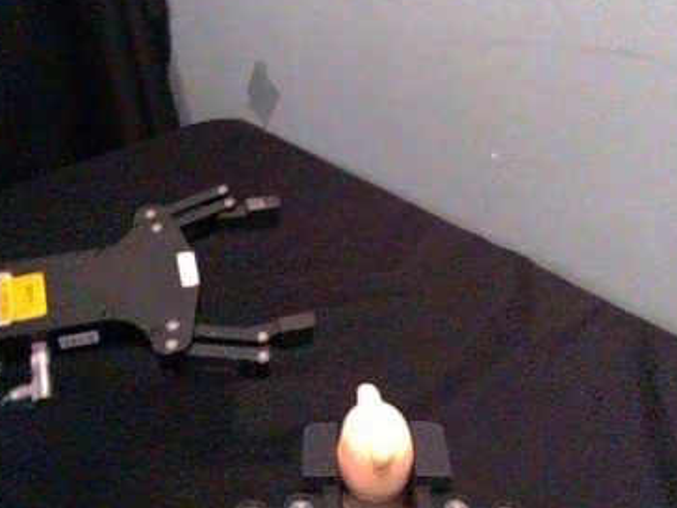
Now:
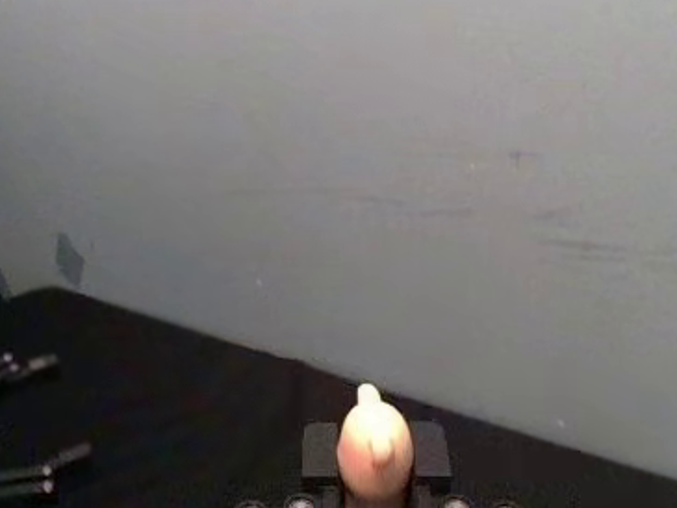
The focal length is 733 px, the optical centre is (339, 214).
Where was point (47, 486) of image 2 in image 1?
[262, 355]
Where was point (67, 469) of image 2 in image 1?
[283, 339]
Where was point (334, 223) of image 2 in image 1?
[628, 98]
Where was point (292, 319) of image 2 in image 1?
[527, 206]
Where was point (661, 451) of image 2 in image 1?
out of view
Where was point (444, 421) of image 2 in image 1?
out of view
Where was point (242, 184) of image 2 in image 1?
[506, 30]
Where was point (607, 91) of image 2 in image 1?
out of view
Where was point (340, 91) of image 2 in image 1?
out of view
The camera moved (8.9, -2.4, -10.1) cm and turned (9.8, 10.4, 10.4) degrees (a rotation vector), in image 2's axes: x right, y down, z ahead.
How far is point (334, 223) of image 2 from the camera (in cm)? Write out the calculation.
In image 1: (628, 98)
Lens distortion: small
With the camera's turn undone = (628, 98) rotated by (-9.8, -10.4, -10.4) degrees = (467, 191)
Disparity in x = 467 − 334 = 133 px
Pixels from centre = 467 − 339 = 128 px
Depth = (focal length × move right − pixels from centre × move ahead) / disparity = (733 × 8.9 − 128 × (-10.1)) / 133 = (6523.7 − (-1292.8)) / 133 = 7816.5 / 133 = 58.8 cm
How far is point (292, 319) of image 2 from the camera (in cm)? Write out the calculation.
In image 1: (527, 206)
Lens distortion: small
With the camera's turn undone = (527, 206) rotated by (-9.8, -10.4, -10.4) degrees = (398, 309)
Disparity in x = 398 − 292 = 106 px
Pixels from centre = 398 − 339 = 59 px
Depth = (focal length × move right − pixels from centre × move ahead) / disparity = (733 × 8.9 − 59 × (-10.1)) / 106 = (6523.7 − (-595.9)) / 106 = 7119.6 / 106 = 67.2 cm
